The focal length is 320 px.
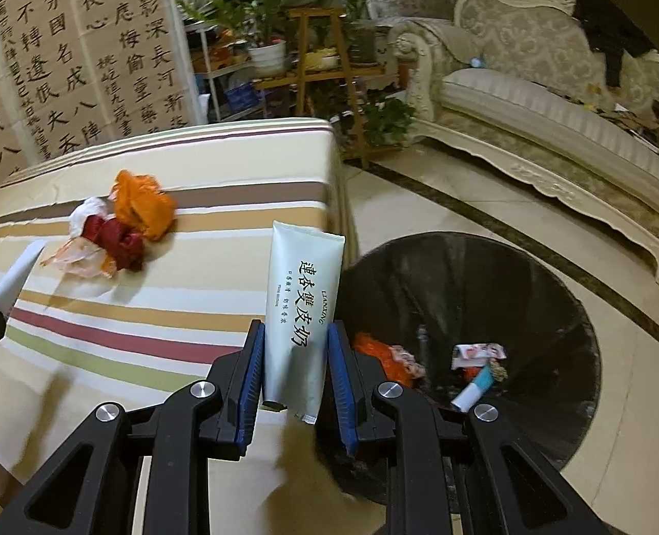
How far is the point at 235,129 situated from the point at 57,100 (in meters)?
0.819

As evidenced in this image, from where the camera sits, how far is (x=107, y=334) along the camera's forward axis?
0.168 metres

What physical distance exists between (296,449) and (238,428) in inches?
2.89

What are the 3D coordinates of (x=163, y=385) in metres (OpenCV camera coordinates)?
(-0.089, 0.066, 0.146)

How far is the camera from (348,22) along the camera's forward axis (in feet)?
3.208

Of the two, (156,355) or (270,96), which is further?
(270,96)

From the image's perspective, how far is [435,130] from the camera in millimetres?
1449

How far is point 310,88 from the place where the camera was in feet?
3.941

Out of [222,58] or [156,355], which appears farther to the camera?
[222,58]

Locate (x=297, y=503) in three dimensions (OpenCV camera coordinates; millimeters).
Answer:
(-11, 106, 113)

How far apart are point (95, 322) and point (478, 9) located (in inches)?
90.89

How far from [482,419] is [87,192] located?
0.426 metres

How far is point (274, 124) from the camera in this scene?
14.97 inches

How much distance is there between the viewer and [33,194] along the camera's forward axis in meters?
0.319

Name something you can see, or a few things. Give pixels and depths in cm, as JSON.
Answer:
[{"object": "printed tube", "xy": [299, 316], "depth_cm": 12.1}, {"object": "black bin", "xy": [477, 291], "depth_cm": 32.7}]

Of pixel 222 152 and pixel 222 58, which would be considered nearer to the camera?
pixel 222 152

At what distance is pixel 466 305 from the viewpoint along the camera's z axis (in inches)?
12.98

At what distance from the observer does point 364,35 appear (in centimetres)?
104.4
